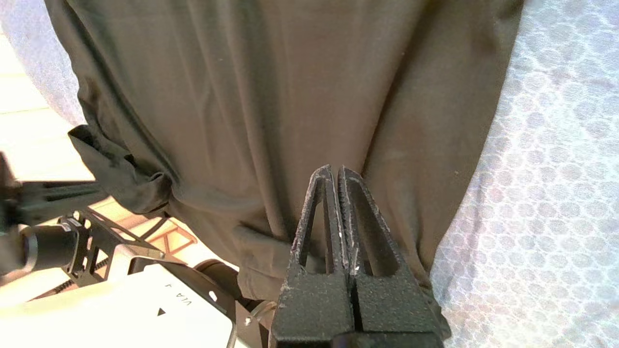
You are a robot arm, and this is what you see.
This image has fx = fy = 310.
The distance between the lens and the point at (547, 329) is 14.5 cm.
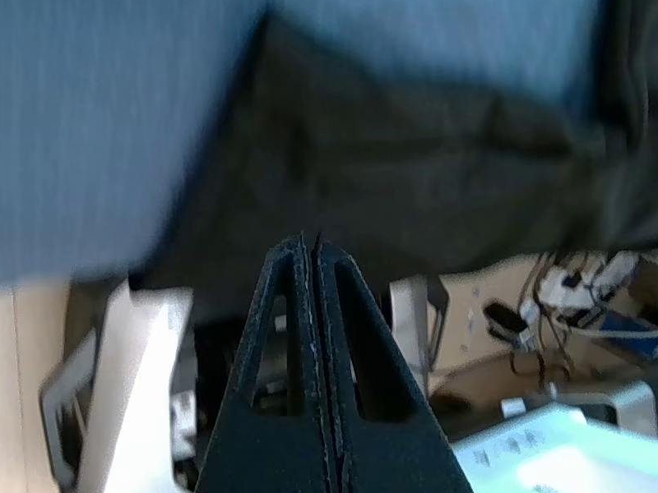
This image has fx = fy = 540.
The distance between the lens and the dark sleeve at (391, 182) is 21.3 cm.
